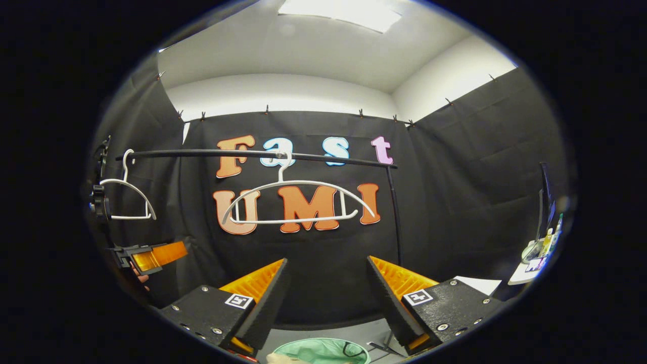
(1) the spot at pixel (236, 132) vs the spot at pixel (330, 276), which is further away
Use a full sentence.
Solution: Checking the spot at pixel (236, 132) against the spot at pixel (330, 276), the farther from the camera turns out to be the spot at pixel (236, 132).
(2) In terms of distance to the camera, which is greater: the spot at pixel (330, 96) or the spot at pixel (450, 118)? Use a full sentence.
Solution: Comparing how far the spot at pixel (330, 96) and the spot at pixel (450, 118) are from the camera, the farther is the spot at pixel (330, 96).
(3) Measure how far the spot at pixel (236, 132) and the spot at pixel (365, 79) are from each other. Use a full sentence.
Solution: The spot at pixel (236, 132) and the spot at pixel (365, 79) are 2.512 metres apart.
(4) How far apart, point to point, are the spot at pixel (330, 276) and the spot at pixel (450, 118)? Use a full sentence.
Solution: The spot at pixel (330, 276) and the spot at pixel (450, 118) sit about 1.707 metres from each other.
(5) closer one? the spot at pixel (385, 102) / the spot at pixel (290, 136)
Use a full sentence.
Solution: Between the spot at pixel (385, 102) and the spot at pixel (290, 136), the lens is nearest to the spot at pixel (290, 136).
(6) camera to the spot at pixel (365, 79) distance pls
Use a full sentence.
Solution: Seen from the camera, the spot at pixel (365, 79) lies at a depth of 2.233 metres.
